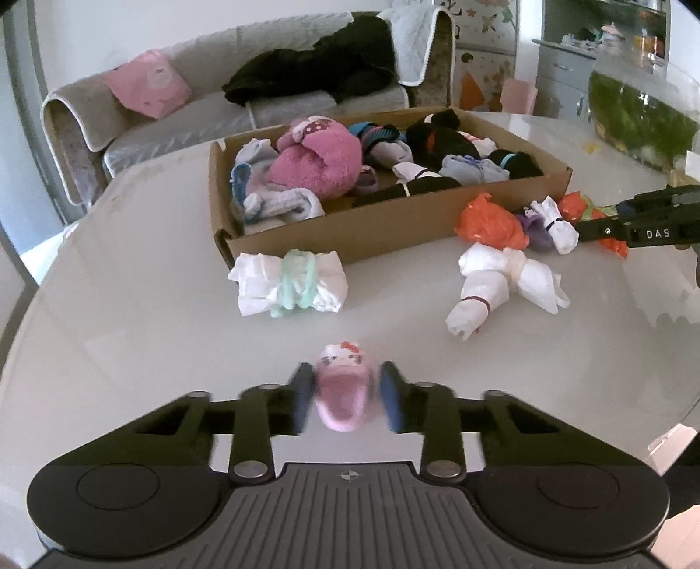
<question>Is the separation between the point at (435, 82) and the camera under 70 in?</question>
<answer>yes</answer>
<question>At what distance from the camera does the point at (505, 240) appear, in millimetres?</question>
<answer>Approximately 210 mm.</answer>
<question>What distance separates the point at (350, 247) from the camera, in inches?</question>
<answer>About 8.9 in from the camera.</answer>
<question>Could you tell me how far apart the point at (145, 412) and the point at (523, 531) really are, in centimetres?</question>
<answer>~19.5 cm</answer>
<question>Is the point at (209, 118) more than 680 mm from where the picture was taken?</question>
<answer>yes</answer>
